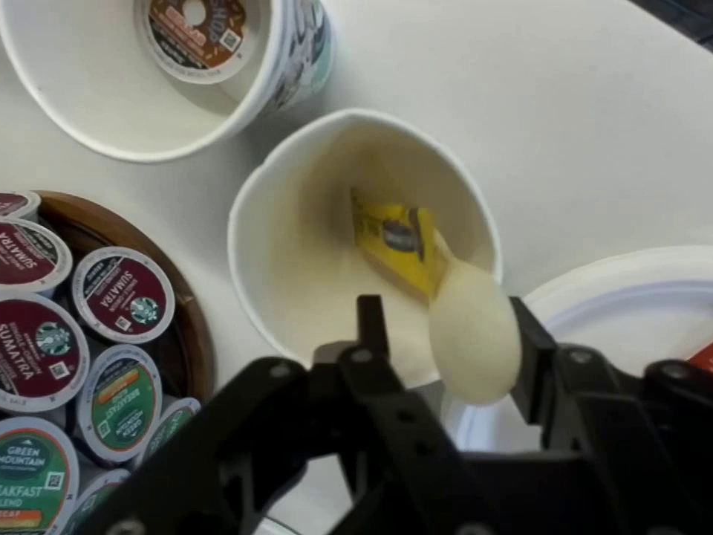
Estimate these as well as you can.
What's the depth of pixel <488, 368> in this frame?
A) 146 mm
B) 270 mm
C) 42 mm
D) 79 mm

A

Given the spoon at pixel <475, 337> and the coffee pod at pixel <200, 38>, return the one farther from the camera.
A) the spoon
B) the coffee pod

B

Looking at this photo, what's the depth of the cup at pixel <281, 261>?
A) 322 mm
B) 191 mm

B

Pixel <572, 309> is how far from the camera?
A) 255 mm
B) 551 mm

A

